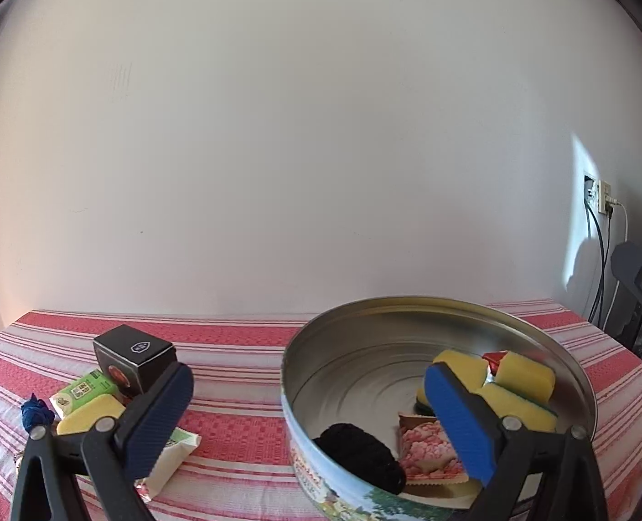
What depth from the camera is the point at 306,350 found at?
24.3 centimetres

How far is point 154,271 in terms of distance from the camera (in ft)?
1.254

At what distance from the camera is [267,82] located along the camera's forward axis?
0.328m

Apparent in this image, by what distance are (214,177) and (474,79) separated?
1.477ft

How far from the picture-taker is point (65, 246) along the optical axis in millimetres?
348

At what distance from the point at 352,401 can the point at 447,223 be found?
310 millimetres

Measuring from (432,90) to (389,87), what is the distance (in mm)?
73

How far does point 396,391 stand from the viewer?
0.805ft

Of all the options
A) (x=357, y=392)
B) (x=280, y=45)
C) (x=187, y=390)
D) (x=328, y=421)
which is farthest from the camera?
(x=280, y=45)

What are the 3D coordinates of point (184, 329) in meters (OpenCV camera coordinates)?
(-0.194, 0.096, 0.360)

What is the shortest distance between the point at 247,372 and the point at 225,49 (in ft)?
1.422

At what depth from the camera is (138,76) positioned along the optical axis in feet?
0.967

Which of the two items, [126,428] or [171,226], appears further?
[171,226]

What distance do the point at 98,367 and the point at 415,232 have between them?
478 millimetres

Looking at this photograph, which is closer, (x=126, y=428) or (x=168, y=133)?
(x=126, y=428)

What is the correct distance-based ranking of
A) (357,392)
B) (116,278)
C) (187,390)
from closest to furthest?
1. (187,390)
2. (357,392)
3. (116,278)

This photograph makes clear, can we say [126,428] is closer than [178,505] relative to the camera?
Yes

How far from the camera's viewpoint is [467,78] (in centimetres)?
35.0

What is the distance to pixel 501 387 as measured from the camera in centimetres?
15.7

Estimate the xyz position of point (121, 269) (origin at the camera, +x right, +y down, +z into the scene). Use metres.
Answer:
(-0.323, 0.009, 0.375)

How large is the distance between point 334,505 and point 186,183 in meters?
0.397

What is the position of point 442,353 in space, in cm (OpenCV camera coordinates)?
(12.1, 8.9, 24.8)

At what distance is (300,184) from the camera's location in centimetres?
37.3
